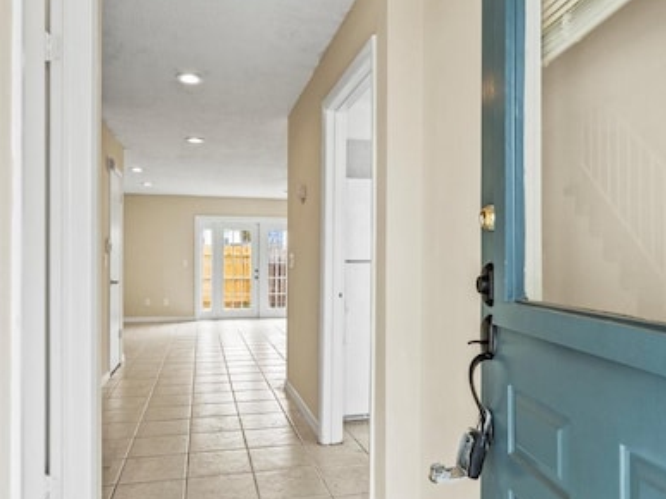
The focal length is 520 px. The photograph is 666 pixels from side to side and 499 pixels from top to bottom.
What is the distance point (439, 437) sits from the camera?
1.86 m

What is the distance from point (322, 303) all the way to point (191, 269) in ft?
22.6

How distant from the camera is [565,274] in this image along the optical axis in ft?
3.60

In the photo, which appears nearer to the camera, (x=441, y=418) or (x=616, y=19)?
(x=616, y=19)

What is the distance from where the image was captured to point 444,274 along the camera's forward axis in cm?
185

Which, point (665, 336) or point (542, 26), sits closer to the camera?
point (665, 336)

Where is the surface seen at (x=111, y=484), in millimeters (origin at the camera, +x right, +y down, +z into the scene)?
(-1069, 1130, 2436)

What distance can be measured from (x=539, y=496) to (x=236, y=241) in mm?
9011

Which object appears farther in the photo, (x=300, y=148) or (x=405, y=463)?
(x=300, y=148)

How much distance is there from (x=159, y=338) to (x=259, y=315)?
9.00 feet

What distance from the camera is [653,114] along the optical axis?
929 millimetres

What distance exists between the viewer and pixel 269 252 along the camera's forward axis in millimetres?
9752

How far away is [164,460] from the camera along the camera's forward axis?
9.07 feet

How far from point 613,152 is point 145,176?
22.9ft

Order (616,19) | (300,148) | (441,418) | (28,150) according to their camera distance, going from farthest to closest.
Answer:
(300,148) → (441,418) → (28,150) → (616,19)

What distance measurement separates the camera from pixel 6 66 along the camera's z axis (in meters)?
1.01

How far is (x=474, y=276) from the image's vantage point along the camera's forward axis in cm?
165

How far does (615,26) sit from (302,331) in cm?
303

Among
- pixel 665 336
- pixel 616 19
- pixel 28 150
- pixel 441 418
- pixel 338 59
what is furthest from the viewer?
pixel 338 59

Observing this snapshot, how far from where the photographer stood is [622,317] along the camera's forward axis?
0.84 metres

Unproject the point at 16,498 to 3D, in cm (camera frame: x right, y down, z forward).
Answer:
(-65, 51, 103)

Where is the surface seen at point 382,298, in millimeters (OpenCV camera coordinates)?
(195, 198, 2075)

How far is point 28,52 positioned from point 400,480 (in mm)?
1955
